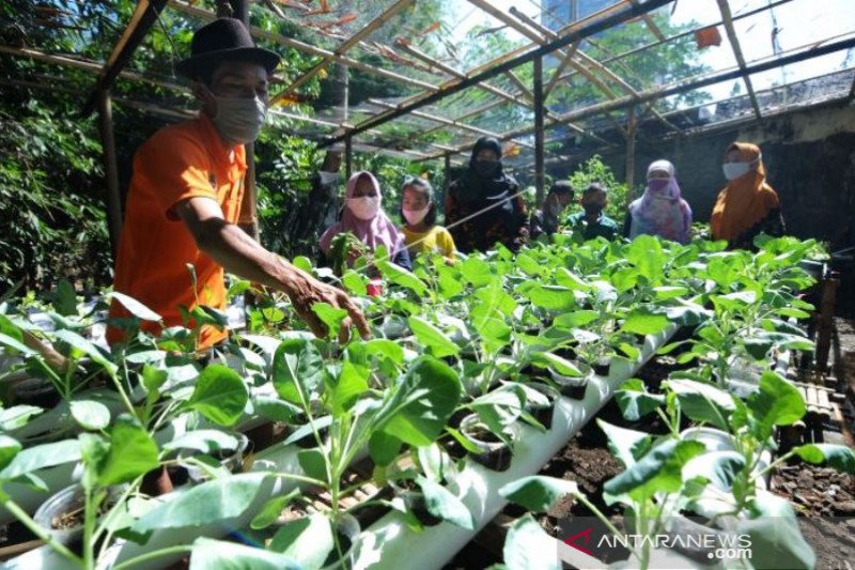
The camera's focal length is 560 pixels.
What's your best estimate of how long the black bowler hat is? 0.28 m
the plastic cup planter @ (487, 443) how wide 0.08 m
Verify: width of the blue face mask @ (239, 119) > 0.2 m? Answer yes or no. no
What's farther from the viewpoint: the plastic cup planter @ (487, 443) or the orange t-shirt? the orange t-shirt
